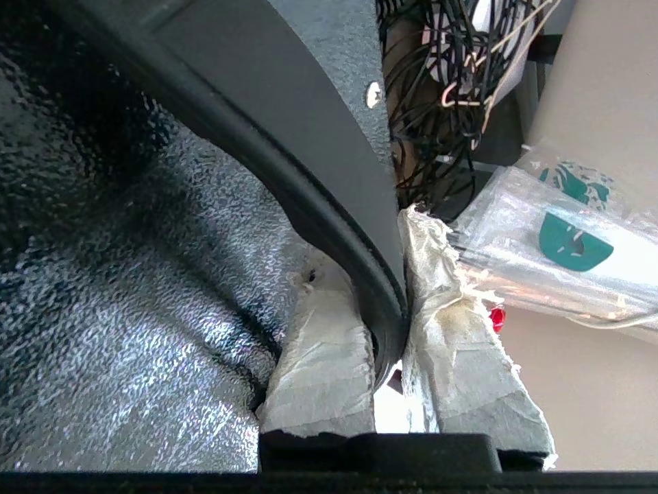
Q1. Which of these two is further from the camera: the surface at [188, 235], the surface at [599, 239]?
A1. surface at [599, 239]

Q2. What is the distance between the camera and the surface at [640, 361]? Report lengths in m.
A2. 0.523

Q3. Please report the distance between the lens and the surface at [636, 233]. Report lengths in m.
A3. 0.475

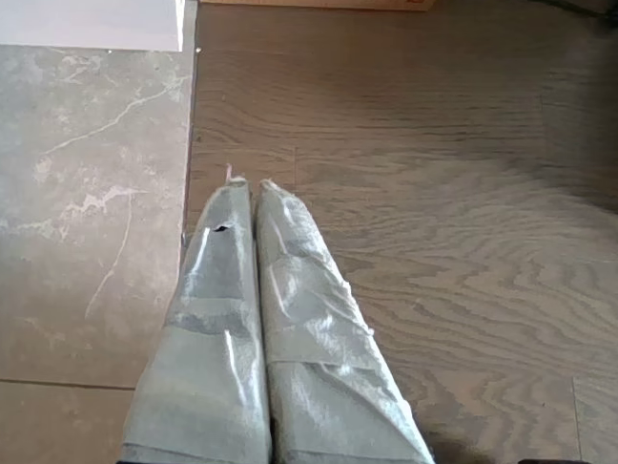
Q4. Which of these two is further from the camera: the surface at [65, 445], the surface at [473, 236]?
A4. surface at [473, 236]

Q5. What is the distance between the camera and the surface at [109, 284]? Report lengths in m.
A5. 0.681

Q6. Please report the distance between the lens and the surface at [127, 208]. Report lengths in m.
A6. 0.715

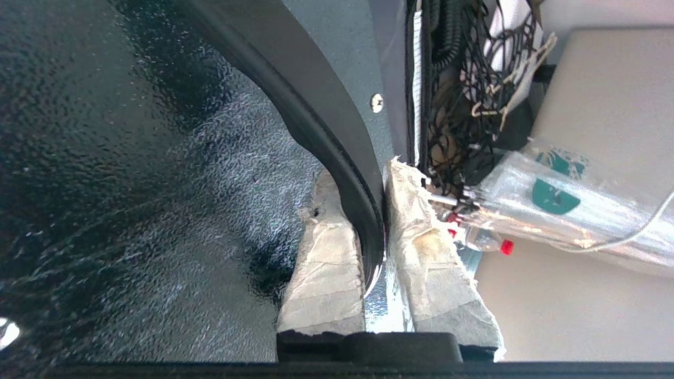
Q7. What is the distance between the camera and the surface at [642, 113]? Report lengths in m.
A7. 0.675

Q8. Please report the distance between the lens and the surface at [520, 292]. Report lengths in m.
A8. 0.709

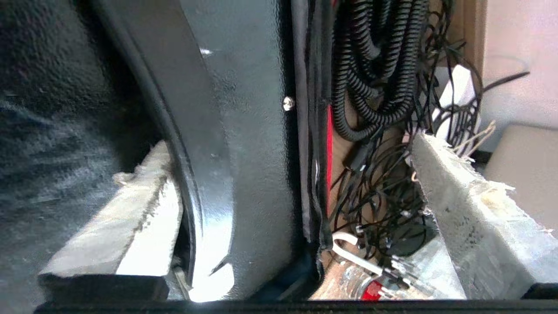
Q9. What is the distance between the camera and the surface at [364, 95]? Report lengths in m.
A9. 0.412

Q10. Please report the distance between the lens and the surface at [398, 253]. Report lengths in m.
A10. 0.515

